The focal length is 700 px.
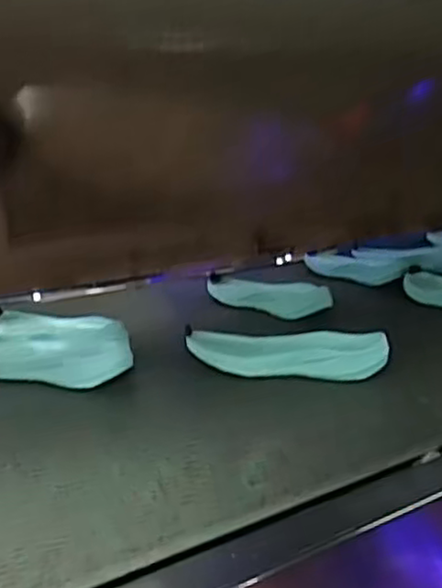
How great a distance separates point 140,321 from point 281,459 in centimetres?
58.1

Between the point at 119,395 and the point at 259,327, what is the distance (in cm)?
38.6

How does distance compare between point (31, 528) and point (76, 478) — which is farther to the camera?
point (76, 478)

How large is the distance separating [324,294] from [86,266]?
0.883 m

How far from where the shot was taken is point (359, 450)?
601 millimetres

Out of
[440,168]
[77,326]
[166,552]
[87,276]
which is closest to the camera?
[87,276]

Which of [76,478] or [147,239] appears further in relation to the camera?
[76,478]

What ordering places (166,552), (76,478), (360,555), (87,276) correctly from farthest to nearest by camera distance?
(360,555)
(76,478)
(166,552)
(87,276)

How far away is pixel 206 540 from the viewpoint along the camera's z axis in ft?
1.469

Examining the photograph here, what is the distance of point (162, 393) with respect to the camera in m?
0.745

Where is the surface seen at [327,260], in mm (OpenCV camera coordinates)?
(207, -61, 1414)

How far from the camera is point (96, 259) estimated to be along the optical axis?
7.08 inches

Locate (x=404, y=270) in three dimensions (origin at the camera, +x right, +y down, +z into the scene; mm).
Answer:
(308, -35, 1228)

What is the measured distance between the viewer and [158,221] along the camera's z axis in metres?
0.186

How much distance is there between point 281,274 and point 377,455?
0.829 meters

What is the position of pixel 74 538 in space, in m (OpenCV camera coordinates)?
(-0.098, 0.164, 0.446)

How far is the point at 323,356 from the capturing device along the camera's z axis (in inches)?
30.18

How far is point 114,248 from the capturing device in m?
0.182

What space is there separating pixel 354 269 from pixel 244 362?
1.948ft

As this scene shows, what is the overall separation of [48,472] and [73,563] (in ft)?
0.429

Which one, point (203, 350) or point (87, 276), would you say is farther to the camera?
point (203, 350)

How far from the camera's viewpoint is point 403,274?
4.019ft

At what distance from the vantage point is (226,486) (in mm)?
521
